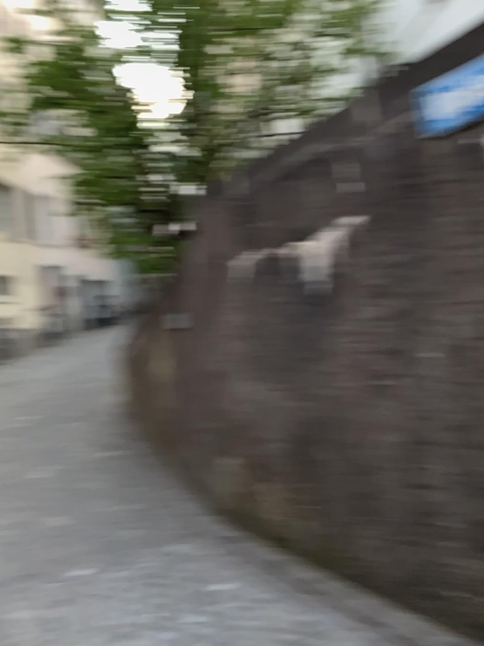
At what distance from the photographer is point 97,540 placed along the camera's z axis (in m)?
4.42

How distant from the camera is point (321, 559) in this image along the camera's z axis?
3.52 metres

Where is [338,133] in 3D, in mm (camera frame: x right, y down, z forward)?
(451, -885, 3296)

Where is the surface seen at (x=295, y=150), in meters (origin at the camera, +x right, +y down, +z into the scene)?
(0.27, -0.88, 3.60)

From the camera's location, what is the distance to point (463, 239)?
268cm

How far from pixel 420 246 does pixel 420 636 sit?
1517mm

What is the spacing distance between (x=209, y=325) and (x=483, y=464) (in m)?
2.16

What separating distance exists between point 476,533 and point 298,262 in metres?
1.54

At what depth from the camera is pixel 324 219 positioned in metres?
3.43

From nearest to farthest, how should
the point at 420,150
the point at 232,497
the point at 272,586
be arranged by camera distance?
the point at 420,150 < the point at 272,586 < the point at 232,497

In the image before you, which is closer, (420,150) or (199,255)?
(420,150)

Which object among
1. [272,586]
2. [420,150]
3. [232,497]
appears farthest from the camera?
[232,497]

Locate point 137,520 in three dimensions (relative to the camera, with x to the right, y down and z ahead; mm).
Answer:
(-686, 1282, 4673)

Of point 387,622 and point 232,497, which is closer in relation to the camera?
point 387,622

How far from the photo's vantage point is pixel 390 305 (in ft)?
10.0

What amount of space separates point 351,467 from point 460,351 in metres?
0.86

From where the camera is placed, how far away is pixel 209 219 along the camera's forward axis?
4.39 m

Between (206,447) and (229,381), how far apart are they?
59cm

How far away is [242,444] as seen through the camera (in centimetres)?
415

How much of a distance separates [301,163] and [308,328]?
0.83 meters

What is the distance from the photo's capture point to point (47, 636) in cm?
331

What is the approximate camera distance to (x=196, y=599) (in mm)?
3464
